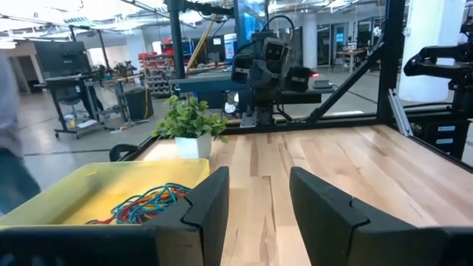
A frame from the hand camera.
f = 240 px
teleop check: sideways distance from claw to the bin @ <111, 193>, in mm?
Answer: Something like 229 millimetres to the left.
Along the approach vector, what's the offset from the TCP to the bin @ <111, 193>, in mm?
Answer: 252 millimetres ahead.
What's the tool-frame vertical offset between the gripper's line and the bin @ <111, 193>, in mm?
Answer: Should be 179 millimetres down.
